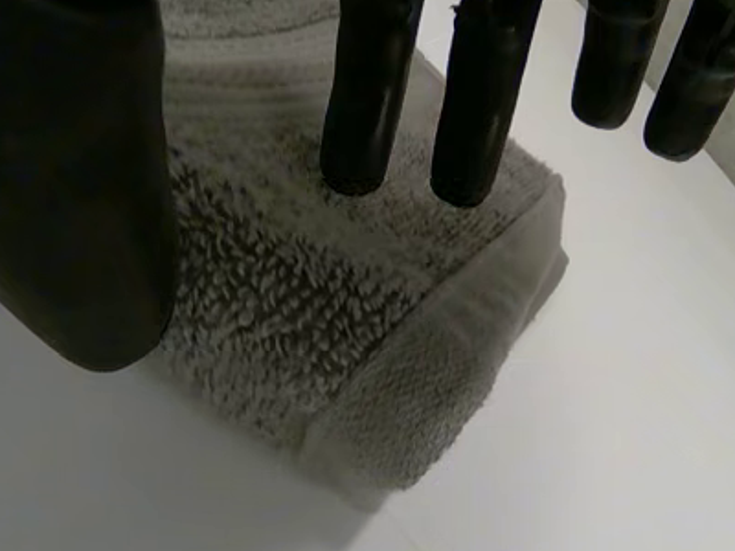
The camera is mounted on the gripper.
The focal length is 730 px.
**what depth is the spot at (585,373) at**
0.234 metres

**Range to the spot at (561,472)?**
0.198 metres

**Estimate the distance that separates the spot at (443,502) and the spot at (19,542).**
0.090 metres

**I want to know how far the spot at (565,335) is from the camera.**
0.240 metres

**Is the spot at (443,502) nearer to the camera than the spot at (19,542), or the other way round?**
the spot at (19,542)

